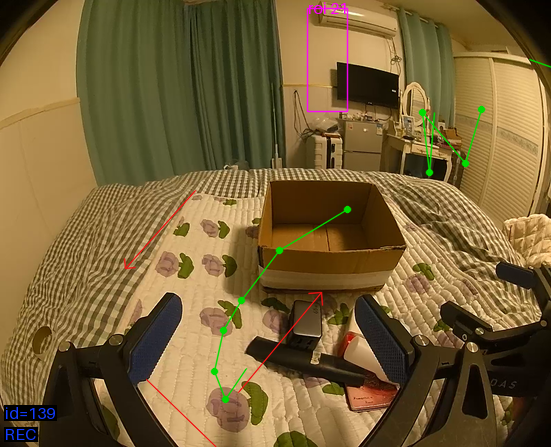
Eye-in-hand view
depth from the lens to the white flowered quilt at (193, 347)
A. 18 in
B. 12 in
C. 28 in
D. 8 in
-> D.
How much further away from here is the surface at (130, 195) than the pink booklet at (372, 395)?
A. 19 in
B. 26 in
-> A.
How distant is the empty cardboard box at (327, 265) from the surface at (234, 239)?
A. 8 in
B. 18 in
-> A.
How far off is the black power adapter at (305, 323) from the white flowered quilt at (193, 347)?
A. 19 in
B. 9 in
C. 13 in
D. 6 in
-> D.
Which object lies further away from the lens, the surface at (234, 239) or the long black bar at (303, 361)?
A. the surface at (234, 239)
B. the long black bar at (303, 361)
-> A.
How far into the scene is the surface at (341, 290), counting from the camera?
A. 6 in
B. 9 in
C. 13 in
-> C.
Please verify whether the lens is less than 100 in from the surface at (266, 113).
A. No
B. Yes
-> B.
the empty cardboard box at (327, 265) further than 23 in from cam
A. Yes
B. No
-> B.
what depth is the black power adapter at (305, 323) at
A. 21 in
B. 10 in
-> B.
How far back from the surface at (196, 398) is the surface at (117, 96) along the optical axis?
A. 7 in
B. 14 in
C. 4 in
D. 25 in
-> D.
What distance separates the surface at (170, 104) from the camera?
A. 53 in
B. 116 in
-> A.
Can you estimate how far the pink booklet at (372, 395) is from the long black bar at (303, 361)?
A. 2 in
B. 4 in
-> B.
